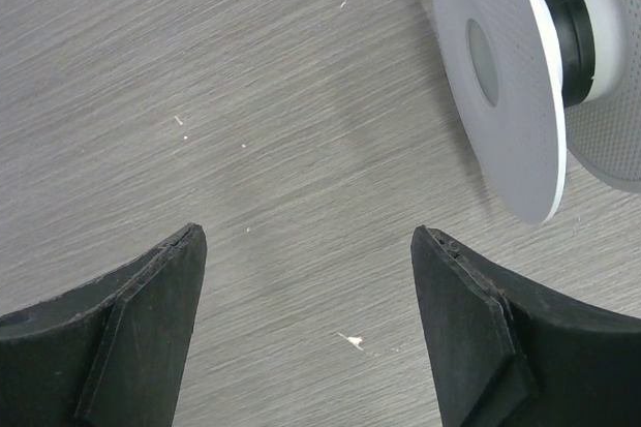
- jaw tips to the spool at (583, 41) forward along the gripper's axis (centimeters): 11.2
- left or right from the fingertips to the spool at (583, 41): right
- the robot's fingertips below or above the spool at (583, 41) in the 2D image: below
